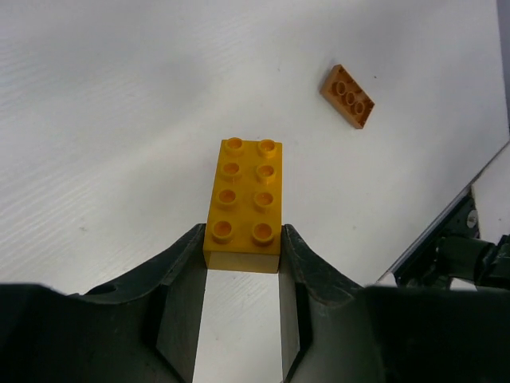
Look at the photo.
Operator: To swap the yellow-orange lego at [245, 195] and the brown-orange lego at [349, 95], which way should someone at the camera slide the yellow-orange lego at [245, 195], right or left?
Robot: right
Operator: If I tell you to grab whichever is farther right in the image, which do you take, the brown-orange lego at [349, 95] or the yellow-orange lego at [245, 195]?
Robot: the brown-orange lego
